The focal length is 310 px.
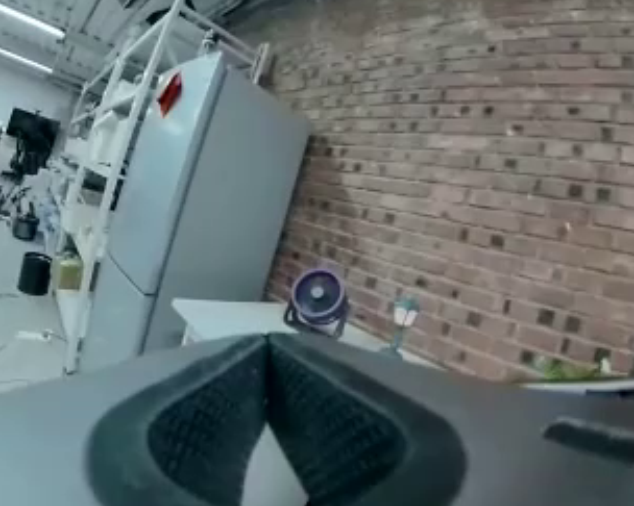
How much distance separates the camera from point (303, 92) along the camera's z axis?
4.690 ft

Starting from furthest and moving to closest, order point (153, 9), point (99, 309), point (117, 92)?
1. point (153, 9)
2. point (117, 92)
3. point (99, 309)

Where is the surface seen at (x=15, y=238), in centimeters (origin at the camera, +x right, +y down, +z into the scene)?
(-301.2, 0.8, 235.9)

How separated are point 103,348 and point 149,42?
169.5 centimetres

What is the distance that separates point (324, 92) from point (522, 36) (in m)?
0.856

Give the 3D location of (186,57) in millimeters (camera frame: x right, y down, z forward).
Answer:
(-707, -1076, 1420)

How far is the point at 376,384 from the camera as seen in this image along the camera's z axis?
0.078 metres

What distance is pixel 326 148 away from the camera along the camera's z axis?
1.313 meters

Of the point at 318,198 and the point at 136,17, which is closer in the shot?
the point at 318,198

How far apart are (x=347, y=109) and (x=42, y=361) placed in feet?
6.169

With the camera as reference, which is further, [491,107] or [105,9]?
[105,9]

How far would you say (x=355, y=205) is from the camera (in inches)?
47.51

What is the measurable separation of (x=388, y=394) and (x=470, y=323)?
3.222ft

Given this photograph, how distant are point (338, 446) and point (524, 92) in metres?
1.159

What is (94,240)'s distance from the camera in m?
1.183

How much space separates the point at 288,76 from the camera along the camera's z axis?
4.953 ft

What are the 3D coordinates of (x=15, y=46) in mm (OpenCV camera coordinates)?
(-4080, -2652, 2484)

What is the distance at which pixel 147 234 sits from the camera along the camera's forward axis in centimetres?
95.5

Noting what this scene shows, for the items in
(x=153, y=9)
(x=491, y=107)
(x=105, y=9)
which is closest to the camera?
(x=491, y=107)

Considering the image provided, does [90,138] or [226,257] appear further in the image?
[90,138]

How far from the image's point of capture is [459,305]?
0.957m

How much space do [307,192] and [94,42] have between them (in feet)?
14.010

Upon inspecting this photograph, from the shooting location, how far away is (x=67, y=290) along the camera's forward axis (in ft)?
5.311
